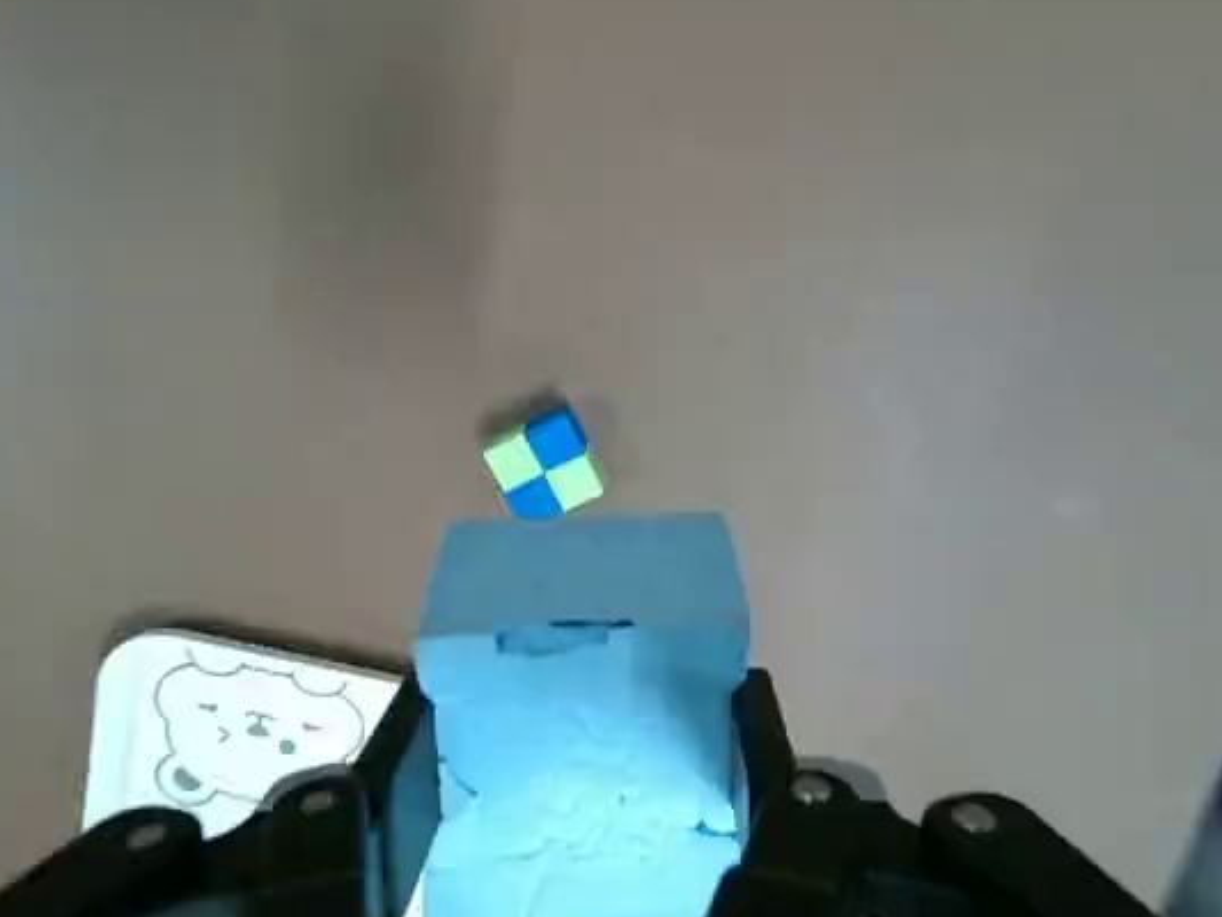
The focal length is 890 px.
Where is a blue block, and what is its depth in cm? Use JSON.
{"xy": [555, 434], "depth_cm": 37.3}
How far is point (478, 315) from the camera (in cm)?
37.8
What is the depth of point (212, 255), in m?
0.369
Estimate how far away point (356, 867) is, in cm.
9.3
